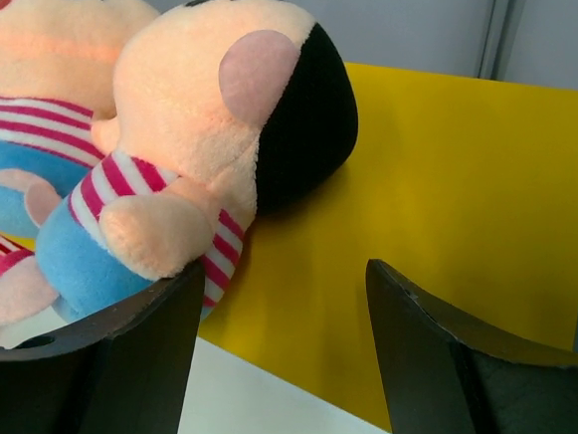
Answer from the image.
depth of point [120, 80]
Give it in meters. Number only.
0.151
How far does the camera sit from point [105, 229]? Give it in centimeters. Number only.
11.7
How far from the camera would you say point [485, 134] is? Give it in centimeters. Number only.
20.7
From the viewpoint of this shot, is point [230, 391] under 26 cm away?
No.
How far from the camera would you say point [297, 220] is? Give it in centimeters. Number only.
20.8
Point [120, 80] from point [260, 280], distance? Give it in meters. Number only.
0.110
